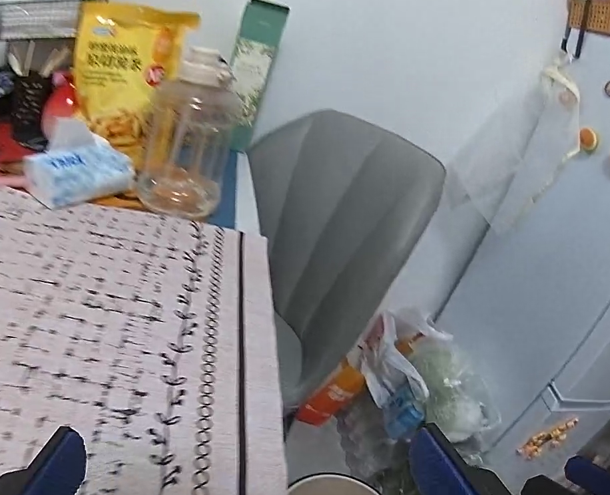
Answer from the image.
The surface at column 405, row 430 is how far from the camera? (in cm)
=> ~97.0 cm
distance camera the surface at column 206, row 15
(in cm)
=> ~81.4 cm
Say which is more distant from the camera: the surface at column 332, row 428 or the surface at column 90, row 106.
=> the surface at column 332, row 428
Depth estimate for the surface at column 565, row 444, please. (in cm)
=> ~92.2 cm
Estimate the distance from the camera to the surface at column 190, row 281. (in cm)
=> ~42.5 cm
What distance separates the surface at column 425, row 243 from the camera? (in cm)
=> ~118.2 cm
